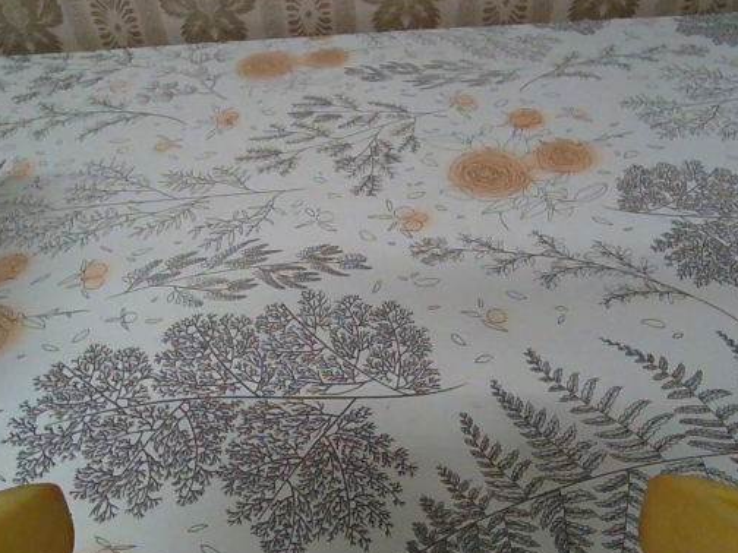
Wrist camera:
Looking at this photo, what's the depth of pixel [583, 19]? Use inches. No need to be exact.
Answer:
Close to 17 inches.
Need depth of pixel [527, 195] from the camera. Use inches. No need to be exact.
Answer:
I'd say 11 inches.
Give me the depth of pixel [215, 430]. Use inches. No need to be exact.
Answer:
8 inches or so.
Camera distance of pixel [664, 51]? Use inches. No need to be exact.
Answer:
I'd estimate 15 inches.
what depth is pixel [377, 448] at
Use inches. No need to be exact.
Answer:
Pixel [377, 448] sits about 7 inches away.
Depth of pixel [50, 171] minus depth of pixel [286, 451]? Use inches. No need to be exact.
Answer:
Something like 5 inches.
Report the point-to-point distance between pixel [583, 19] and pixel [286, 451]. Use inches. No need to be exact.
Answer:
Around 15 inches.
